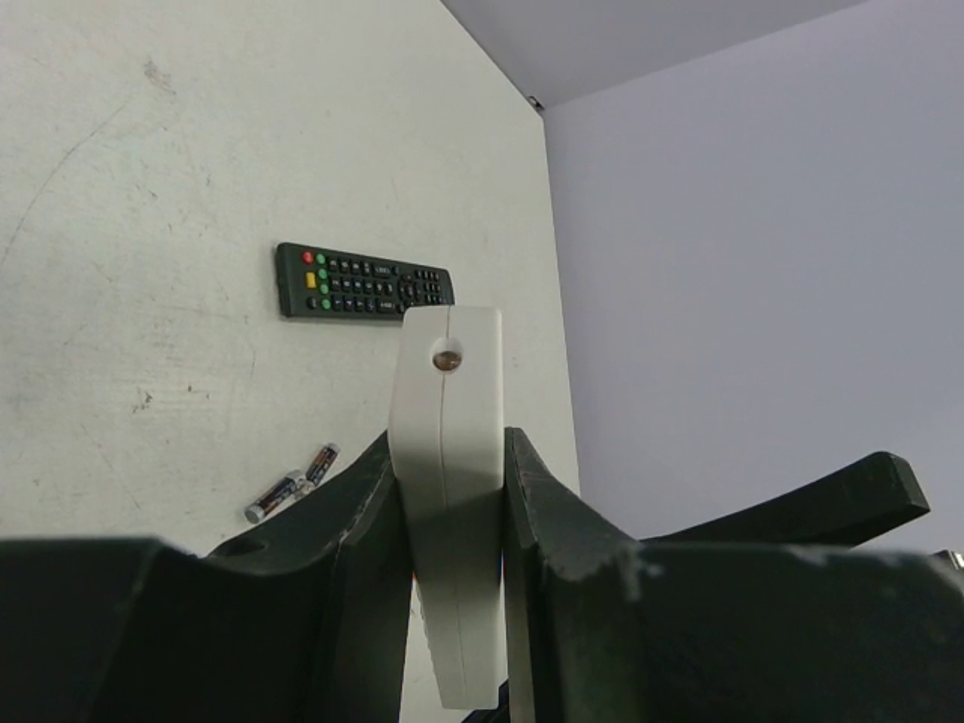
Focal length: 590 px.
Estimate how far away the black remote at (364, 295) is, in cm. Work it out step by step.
Physical size ≈ 4.4 cm
Opposite edges: (363, 318), (366, 256)
Size in the image = √((366 - 363)² + (318 - 256)²) = 62 px
Depth = focal length × physical size / size in the image = 590 × 4.4 / 62 = 41.9 cm
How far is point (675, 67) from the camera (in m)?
0.83
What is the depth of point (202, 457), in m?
0.31
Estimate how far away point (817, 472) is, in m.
0.72
